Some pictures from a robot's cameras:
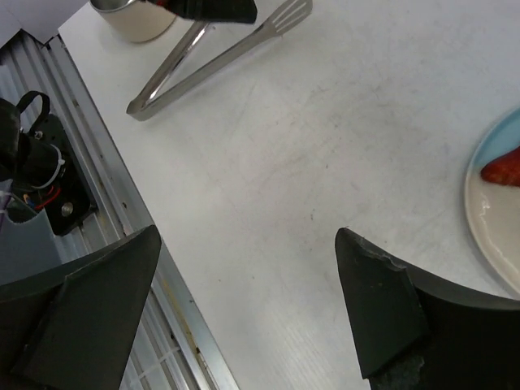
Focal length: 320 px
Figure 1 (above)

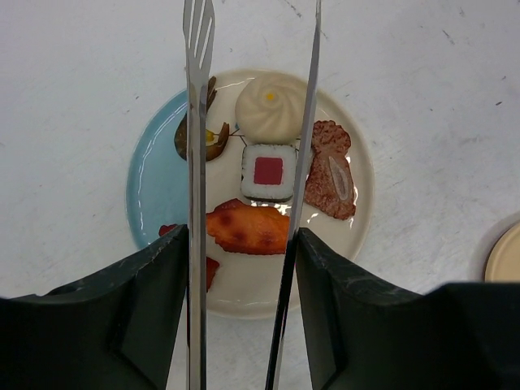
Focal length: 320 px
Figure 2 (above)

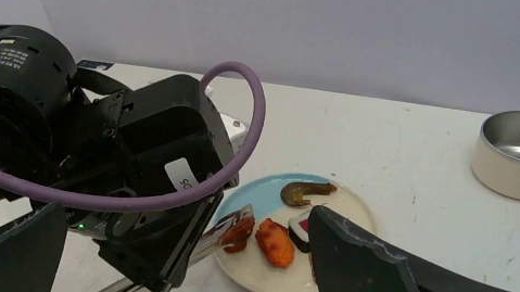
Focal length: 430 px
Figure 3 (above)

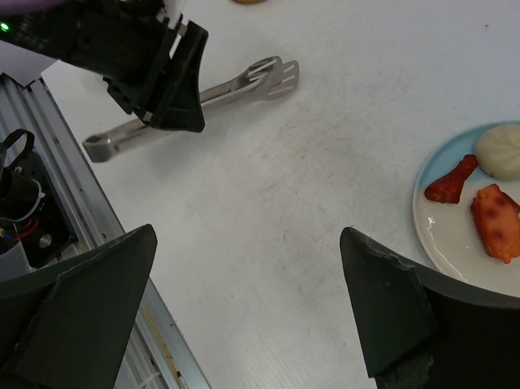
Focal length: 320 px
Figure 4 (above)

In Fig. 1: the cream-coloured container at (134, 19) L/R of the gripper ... left
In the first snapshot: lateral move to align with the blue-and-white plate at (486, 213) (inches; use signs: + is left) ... -8.1
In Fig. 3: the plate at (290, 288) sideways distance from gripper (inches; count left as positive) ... -4.1
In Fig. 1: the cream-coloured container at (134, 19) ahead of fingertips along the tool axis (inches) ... 15.3
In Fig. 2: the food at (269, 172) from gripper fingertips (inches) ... 4.0
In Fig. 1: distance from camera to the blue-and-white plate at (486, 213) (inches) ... 11.0
